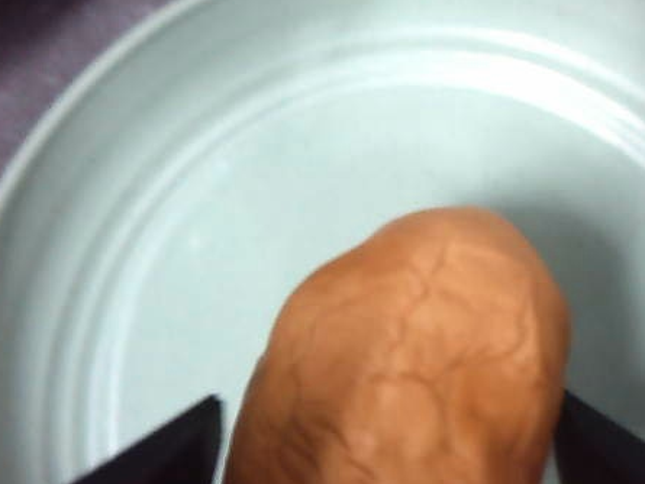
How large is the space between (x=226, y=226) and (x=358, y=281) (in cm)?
7.5

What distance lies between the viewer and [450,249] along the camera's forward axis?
93 mm

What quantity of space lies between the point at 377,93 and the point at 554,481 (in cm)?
9.4

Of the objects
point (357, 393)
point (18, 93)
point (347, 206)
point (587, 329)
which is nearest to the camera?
point (357, 393)

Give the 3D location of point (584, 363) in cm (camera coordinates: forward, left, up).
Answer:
(13.5, -5.6, -2.6)

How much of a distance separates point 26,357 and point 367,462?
109mm

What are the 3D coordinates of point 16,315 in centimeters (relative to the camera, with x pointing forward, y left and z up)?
(16.1, 7.1, -1.7)

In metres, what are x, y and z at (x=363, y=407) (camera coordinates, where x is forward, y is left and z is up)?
(0.086, -0.005, -0.022)

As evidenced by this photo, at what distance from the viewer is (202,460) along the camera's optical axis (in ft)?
0.365

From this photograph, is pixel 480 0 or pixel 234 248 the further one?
pixel 234 248

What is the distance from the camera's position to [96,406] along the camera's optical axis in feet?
0.537

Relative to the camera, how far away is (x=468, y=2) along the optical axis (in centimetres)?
13.9

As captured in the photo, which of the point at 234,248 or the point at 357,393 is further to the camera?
the point at 234,248

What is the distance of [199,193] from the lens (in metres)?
0.164

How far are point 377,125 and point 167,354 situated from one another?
0.075 metres

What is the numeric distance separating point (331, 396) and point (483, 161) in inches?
3.12

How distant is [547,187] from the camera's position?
0.142 m

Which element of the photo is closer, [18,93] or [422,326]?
[422,326]

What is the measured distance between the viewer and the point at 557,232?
0.140m

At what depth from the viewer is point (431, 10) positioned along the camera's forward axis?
5.64 inches

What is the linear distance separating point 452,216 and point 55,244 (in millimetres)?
105

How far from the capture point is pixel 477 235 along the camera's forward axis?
9.5 cm

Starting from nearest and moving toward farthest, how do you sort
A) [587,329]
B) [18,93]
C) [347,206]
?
[587,329]
[347,206]
[18,93]
